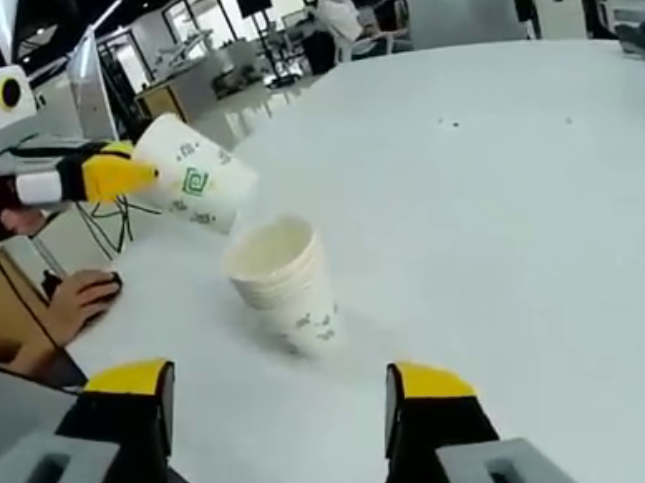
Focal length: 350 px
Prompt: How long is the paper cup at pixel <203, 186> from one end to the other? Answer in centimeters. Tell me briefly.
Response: around 8.4 cm

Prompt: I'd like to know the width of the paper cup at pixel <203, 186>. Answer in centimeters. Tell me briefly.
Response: Maybe 5.7 cm.

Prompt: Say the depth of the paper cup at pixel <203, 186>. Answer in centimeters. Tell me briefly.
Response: 22.9 cm, roughly.

